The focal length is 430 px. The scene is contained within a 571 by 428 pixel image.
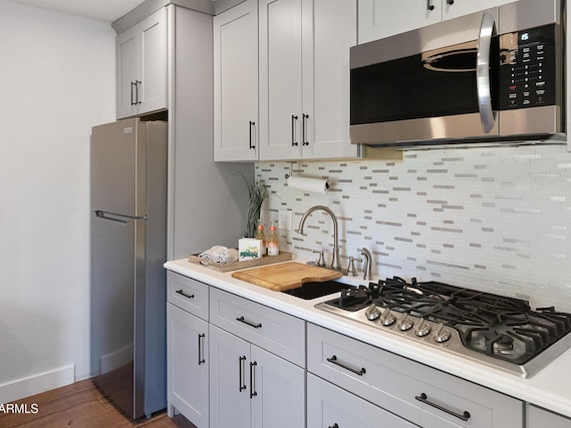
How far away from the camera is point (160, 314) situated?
247 centimetres

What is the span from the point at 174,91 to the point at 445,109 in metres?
1.55

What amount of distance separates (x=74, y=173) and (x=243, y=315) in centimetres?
168

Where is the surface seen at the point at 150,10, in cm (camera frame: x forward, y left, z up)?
(255, 80, 120)

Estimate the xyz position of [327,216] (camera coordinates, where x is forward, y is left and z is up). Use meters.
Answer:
(2.38, -0.23, -0.01)

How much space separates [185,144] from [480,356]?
6.20 feet

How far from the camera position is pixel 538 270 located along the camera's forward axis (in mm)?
1572

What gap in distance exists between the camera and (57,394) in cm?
275

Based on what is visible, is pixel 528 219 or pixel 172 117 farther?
pixel 172 117

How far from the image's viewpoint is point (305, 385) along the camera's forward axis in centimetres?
161

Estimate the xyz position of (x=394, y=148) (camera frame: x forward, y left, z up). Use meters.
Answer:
(1.92, -0.49, 0.29)

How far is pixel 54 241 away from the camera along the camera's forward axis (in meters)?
2.81

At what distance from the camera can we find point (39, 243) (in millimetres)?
2750

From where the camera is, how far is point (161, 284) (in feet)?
8.06

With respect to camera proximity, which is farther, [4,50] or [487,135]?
[4,50]

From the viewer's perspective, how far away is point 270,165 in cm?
271

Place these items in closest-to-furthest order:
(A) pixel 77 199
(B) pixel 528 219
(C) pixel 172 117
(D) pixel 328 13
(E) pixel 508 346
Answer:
(E) pixel 508 346 → (B) pixel 528 219 → (D) pixel 328 13 → (C) pixel 172 117 → (A) pixel 77 199

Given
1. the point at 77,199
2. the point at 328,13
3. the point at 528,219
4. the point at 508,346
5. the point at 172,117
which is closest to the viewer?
the point at 508,346

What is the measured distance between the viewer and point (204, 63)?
2.55 meters

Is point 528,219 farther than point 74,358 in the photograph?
No

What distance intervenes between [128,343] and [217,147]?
1235mm

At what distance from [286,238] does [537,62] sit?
169cm

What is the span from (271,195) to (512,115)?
1.65 metres
